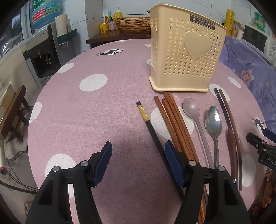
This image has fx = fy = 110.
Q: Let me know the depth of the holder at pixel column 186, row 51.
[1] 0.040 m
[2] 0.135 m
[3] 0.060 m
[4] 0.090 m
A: 2
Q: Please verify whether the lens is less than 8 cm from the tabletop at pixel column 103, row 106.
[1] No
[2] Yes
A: 1
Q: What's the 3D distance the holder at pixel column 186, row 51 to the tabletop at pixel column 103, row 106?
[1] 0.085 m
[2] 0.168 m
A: 2
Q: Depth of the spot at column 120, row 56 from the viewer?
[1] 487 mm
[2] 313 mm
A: 2
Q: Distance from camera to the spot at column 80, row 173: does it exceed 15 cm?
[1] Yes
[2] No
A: 2
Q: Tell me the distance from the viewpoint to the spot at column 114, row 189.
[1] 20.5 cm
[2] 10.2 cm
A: 2
